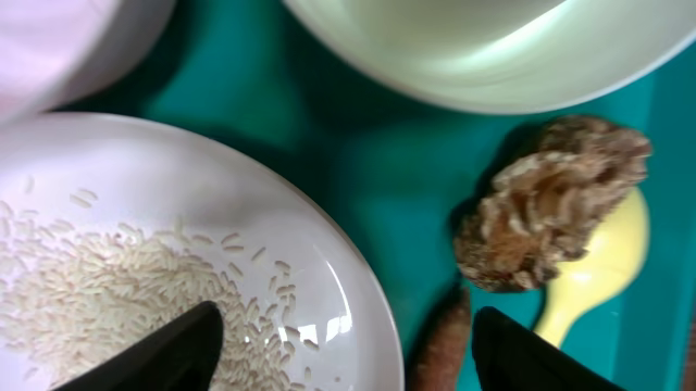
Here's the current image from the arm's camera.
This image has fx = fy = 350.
> Give me the range from the camera to the spoon near [593, 276]. In cm, please. Answer in a sentence.
By my estimate, the spoon near [593, 276] is 12.8 centimeters from the camera.
> Q: how far are the fingertips from the rice-strewn plate near [163, 217]? In cm, please. Reply in plain English.
Distance from the fingertips to the rice-strewn plate near [163, 217]: 7.1 centimeters.
> how much to nudge the hand left or right for the spoon near [593, 276]
In cm, please. Answer in a sentence.
The sideways correction needed to align the end effector with the spoon near [593, 276] is 9.1 centimeters right.
